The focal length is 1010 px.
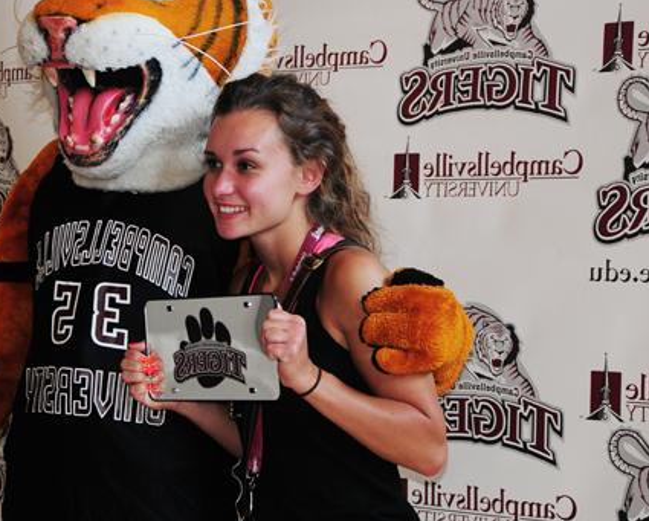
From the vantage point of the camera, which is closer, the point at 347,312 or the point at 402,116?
the point at 347,312

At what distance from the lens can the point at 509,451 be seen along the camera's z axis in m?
2.03

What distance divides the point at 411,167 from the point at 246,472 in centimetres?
84

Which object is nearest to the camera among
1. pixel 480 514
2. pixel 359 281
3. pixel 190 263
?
pixel 359 281

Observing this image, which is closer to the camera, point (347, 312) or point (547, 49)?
point (347, 312)

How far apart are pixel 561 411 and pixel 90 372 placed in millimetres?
904

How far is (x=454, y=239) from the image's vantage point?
2057 millimetres

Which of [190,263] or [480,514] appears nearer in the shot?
[190,263]

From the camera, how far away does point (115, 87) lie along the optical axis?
1745mm

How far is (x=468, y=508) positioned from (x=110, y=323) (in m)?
0.84

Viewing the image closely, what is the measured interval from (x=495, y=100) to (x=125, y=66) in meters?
0.75

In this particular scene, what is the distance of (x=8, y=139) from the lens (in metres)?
2.46

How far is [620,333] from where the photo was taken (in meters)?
1.93

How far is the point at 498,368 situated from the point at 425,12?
0.74 metres

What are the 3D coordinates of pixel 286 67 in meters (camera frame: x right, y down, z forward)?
(-0.08, -0.42, 2.19)

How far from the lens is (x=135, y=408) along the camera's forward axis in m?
1.69

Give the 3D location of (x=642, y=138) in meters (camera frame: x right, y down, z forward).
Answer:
(0.61, -0.23, 1.91)

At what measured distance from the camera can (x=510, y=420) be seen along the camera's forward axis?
2.02 meters

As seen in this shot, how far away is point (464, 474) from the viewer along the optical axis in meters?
2.07

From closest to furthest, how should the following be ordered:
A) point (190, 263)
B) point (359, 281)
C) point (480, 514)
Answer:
point (359, 281) → point (190, 263) → point (480, 514)

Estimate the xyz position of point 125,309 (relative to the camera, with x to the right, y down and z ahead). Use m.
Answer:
(-0.33, 0.08, 1.71)

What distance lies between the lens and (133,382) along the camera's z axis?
4.95 ft

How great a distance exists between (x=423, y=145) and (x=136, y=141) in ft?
2.07
